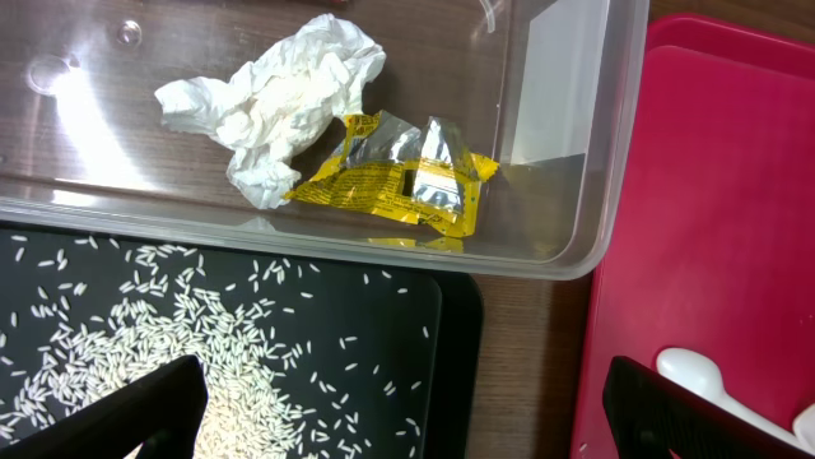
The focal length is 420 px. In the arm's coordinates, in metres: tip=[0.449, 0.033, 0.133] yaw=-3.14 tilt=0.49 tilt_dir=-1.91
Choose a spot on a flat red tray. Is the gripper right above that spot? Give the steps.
Flat red tray: pixel (713, 230)
Spot straight below the gripper: (362, 292)
Error right in the picture ≈ 0.239 m
Error up in the picture ≈ 0.039 m
Picture right, in the arm's axes = (cos(yaw), sin(yaw)) = (cos(-3.14), sin(-3.14)) = (-1.000, -0.002)
Picture up, in the arm's axes = (-sin(yaw), cos(yaw)) = (0.002, -1.000)
Move = error right × picture right + error up × picture up = 0.239 × (-1.000, -0.002) + 0.039 × (0.002, -1.000) = (-0.239, -0.039) m
New position = tip + move = (0.449, 0.033) + (-0.239, -0.039) = (0.210, -0.006) m
Length of the move = √((-0.239)² + (-0.039)²) = 0.242 m
Lined up (within 0.02 m)? 0.242 ≥ 0.02, so no
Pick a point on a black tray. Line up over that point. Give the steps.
Black tray: pixel (422, 332)
Spot straight below the gripper: (362, 292)
Error right in the picture ≈ 0.035 m
Error up in the picture ≈ -0.023 m
Picture right, in the arm's axes = (cos(yaw), sin(yaw)) = (cos(-3.14), sin(-3.14)) = (-1.000, -0.002)
Picture up, in the arm's axes = (-sin(yaw), cos(yaw)) = (0.002, -1.000)
Move = error right × picture right + error up × picture up = 0.035 × (-1.000, -0.002) + (-0.023) × (0.002, -1.000) = (-0.035, 0.023) m
New position = tip + move = (0.449, 0.033) + (-0.035, 0.023) = (0.414, 0.056) m
Length of the move = √((-0.035)² + 0.023²) = 0.042 m
Already lined up (within 0.02 m)? 0.042 ≥ 0.02, so no
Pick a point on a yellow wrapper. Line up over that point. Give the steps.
Yellow wrapper: pixel (395, 179)
Spot straight below the gripper: (362, 292)
Error right in the picture ≈ 0.012 m
Error up in the picture ≈ 0.059 m
Picture right, in the arm's axes = (cos(yaw), sin(yaw)) = (cos(-3.14), sin(-3.14)) = (-1.000, -0.002)
Picture up, in the arm's axes = (-sin(yaw), cos(yaw)) = (0.002, -1.000)
Move = error right × picture right + error up × picture up = 0.012 × (-1.000, -0.002) + 0.059 × (0.002, -1.000) = (-0.012, -0.059) m
New position = tip + move = (0.449, 0.033) + (-0.012, -0.059) = (0.437, -0.026) m
Length of the move = √((-0.012)² + (-0.059)²) = 0.060 m
Already lined up (within 0.02 m)? 0.060 ≥ 0.02, so no
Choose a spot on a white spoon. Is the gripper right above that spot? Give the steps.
White spoon: pixel (695, 376)
Spot straight below the gripper: (362, 292)
Error right in the picture ≈ 0.220 m
Error up in the picture ≈ -0.058 m
Picture right, in the arm's axes = (cos(yaw), sin(yaw)) = (cos(-3.14), sin(-3.14)) = (-1.000, -0.002)
Picture up, in the arm's axes = (-sin(yaw), cos(yaw)) = (0.002, -1.000)
Move = error right × picture right + error up × picture up = 0.220 × (-1.000, -0.002) + (-0.058) × (0.002, -1.000) = (-0.220, 0.058) m
New position = tip + move = (0.449, 0.033) + (-0.220, 0.058) = (0.229, 0.091) m
Length of the move = √((-0.220)² + 0.058²) = 0.228 m
Lined up (within 0.02 m)? 0.228 ≥ 0.02, so no
